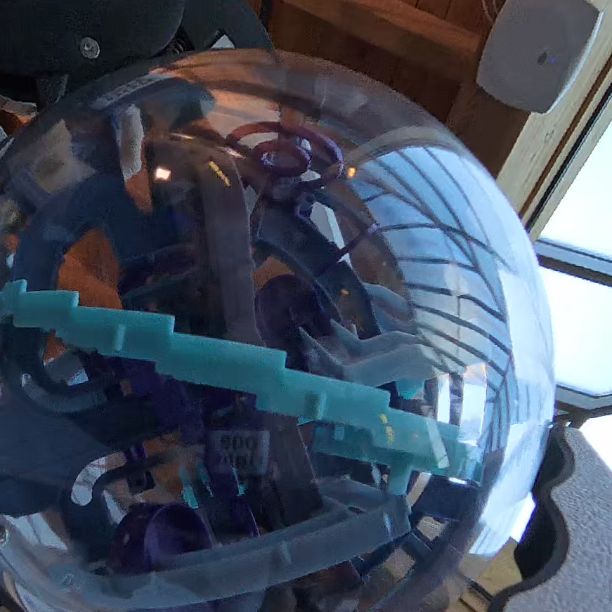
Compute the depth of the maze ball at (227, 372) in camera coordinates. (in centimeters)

approximately 10.3 centimeters

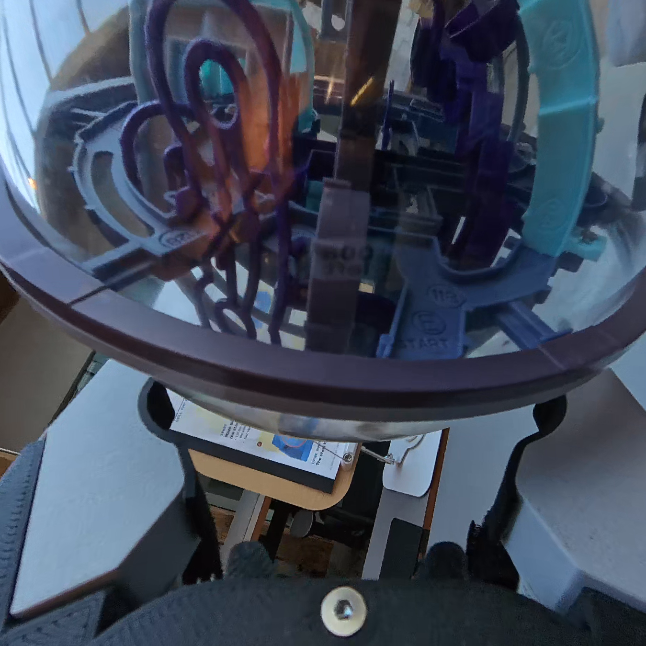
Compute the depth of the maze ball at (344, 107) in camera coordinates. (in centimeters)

approximately 6.9 centimeters

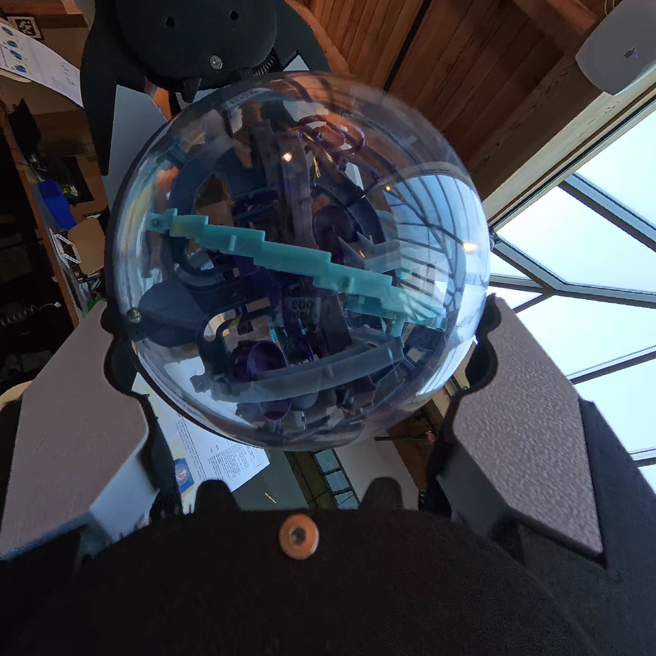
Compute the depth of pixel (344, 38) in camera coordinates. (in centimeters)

approximately 283.7 centimeters

